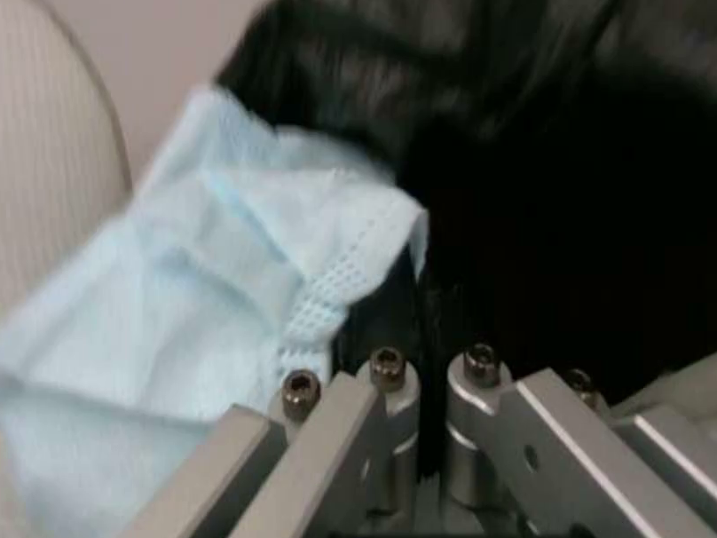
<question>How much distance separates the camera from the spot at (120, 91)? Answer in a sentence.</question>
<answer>The z-distance from the camera to the spot at (120, 91) is 512 millimetres.</answer>
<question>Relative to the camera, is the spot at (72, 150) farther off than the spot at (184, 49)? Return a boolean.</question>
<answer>false</answer>
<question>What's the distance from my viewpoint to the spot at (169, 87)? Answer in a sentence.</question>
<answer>The estimated depth of the spot at (169, 87) from the camera is 553 millimetres.</answer>
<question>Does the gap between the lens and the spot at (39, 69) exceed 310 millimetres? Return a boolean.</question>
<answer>false</answer>
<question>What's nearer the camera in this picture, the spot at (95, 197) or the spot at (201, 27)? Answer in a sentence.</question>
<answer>In the depth comparison of the spot at (95, 197) and the spot at (201, 27), the closer one is the spot at (95, 197).</answer>
